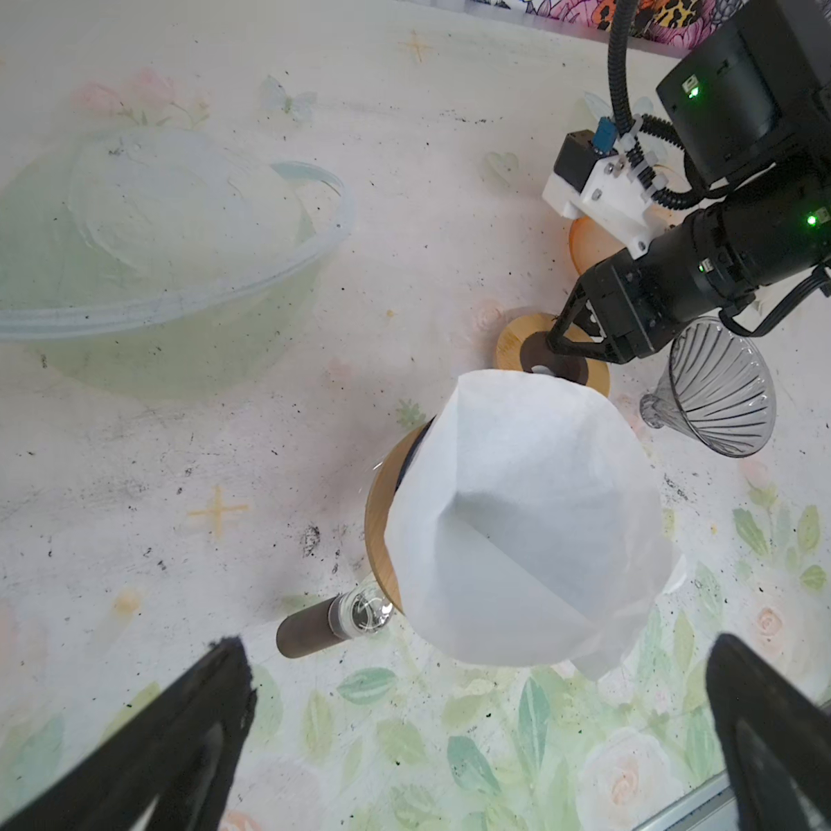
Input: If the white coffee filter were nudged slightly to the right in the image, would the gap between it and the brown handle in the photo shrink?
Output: no
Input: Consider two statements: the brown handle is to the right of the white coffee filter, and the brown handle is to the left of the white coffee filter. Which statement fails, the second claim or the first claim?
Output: the first claim
